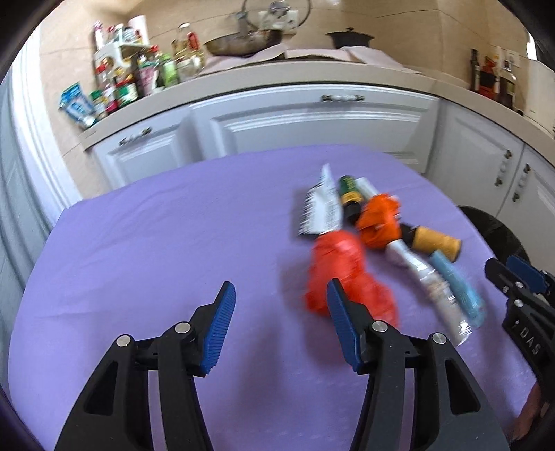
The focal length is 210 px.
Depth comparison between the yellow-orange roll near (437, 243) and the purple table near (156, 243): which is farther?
The purple table.
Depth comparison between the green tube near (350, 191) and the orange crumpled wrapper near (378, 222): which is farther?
The green tube.
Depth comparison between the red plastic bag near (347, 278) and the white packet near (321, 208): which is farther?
The white packet.
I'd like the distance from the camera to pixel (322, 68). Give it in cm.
About 43.2 cm.
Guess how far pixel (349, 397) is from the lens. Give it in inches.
About 4.1 in.
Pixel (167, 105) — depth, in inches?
About 17.3 in.
